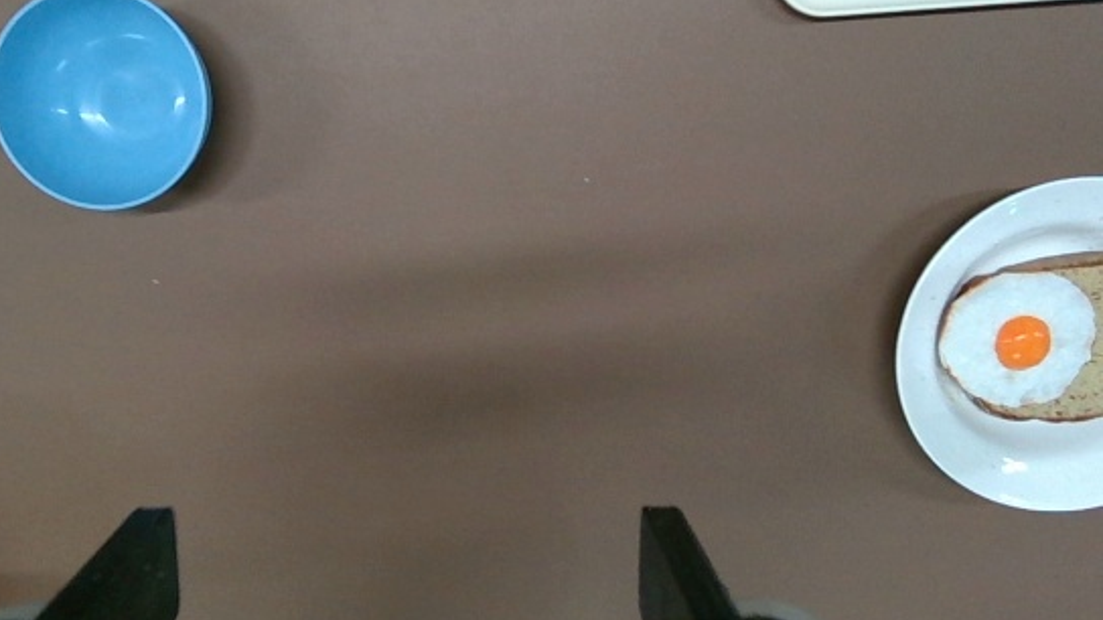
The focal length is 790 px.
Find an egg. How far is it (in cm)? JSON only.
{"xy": [1014, 345], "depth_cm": 51.0}
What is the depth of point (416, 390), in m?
0.547
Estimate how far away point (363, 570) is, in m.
0.571
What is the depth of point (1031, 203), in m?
0.483
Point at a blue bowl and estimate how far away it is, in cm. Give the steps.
Location: (96, 82)
Opposite edges: (22, 172), (174, 20)
Span in pixels = √((174 − 22)² + (172 − 20)²) = 215 px
Actual span ≈ 13.5 cm
Distance from the camera = focal length × actual span / span in pixels = 790 × 13.5 / 215 = 49.6 cm
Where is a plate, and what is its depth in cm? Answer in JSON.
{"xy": [1018, 462], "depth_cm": 52.2}
